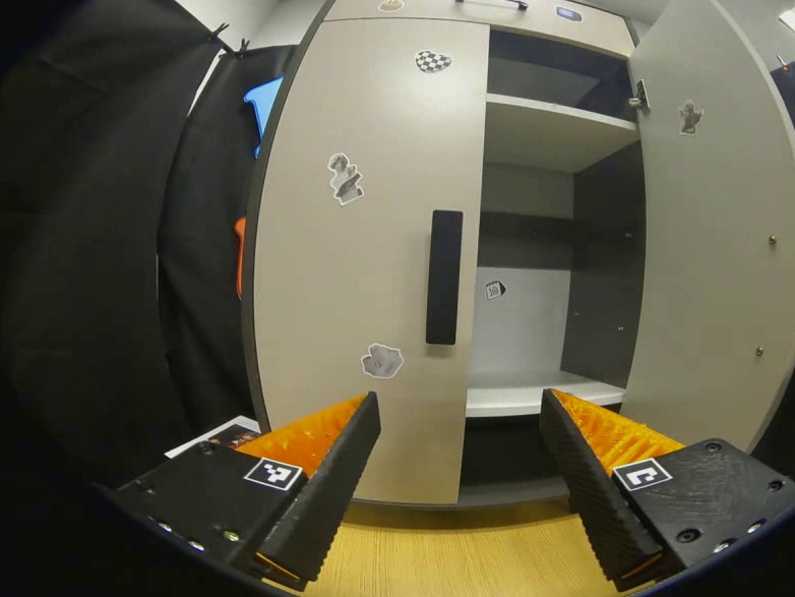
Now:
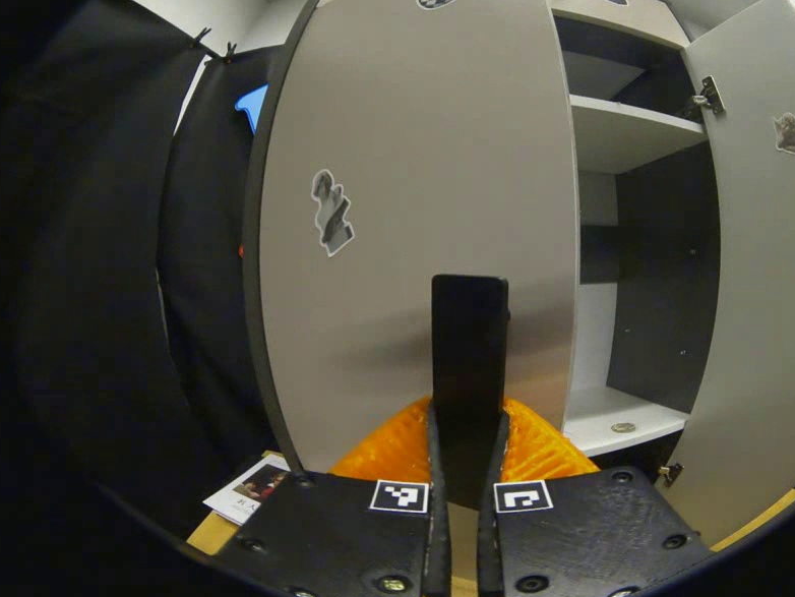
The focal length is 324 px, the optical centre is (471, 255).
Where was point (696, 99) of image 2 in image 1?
[632, 101]
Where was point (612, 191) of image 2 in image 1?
[570, 189]
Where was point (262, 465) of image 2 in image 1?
[230, 425]
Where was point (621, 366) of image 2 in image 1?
[571, 348]
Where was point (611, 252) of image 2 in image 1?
[565, 242]
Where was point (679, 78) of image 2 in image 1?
[624, 85]
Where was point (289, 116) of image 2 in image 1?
[295, 107]
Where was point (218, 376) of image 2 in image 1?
[201, 342]
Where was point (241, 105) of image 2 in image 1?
[249, 97]
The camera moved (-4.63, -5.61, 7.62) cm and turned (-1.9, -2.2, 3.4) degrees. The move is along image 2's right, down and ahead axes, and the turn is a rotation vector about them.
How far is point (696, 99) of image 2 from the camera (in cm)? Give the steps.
In image 1: (632, 101)
Lens distortion: too large to triangulate
Estimated depth ≈ 28.2 cm
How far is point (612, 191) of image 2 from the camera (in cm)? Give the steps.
In image 1: (570, 189)
Lens distortion: too large to triangulate
Estimated depth ≈ 57.0 cm
